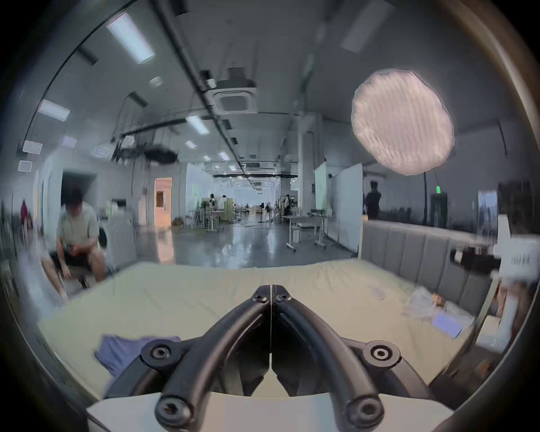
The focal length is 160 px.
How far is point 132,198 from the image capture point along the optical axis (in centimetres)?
539.9

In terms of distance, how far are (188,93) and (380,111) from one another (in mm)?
6196

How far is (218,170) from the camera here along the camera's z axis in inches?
291.84

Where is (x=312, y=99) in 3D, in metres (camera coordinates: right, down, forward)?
(1.624, -4.478, 4.936)

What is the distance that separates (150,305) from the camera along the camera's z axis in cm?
56.3

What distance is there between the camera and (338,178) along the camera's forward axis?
371.9cm

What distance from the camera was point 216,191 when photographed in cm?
721.9

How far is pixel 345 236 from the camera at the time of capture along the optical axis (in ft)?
11.125

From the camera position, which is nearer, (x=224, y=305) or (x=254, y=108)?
(x=224, y=305)

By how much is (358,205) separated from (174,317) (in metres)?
3.174

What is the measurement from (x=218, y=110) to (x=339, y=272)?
4039mm

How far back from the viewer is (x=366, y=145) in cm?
117.3

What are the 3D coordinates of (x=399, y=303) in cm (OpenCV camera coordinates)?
(63.7, 42.6, 54.1)

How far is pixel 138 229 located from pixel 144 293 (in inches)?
269.01

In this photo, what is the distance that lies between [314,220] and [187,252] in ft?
9.593

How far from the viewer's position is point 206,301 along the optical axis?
2.265 feet

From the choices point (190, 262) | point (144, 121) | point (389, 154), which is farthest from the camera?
point (144, 121)

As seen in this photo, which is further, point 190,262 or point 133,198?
point 133,198

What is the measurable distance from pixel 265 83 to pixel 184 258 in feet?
18.877

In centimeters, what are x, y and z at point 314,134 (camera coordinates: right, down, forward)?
(190.7, -352.8, 614.2)

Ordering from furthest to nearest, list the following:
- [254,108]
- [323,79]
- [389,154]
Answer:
[323,79] > [254,108] > [389,154]

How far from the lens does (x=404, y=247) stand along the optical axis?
0.768 m

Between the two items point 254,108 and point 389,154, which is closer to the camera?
point 389,154
